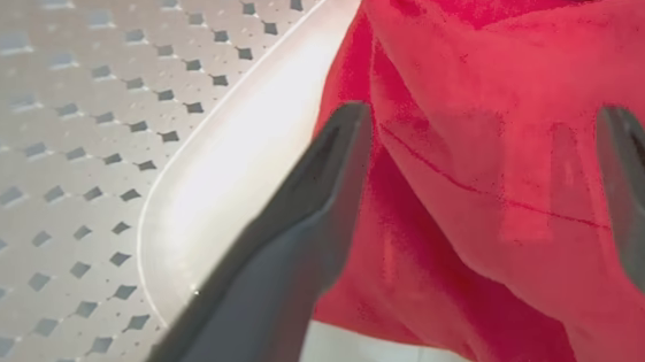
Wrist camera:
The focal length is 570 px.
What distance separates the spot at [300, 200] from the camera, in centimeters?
about 8.5 centimeters
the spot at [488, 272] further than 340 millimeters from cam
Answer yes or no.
no
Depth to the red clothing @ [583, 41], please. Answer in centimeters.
about 13.9 centimeters
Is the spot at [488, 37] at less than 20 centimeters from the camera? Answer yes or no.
yes
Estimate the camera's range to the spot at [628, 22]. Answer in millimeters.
about 138 millimeters
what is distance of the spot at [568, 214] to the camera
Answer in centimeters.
about 14.9 centimeters
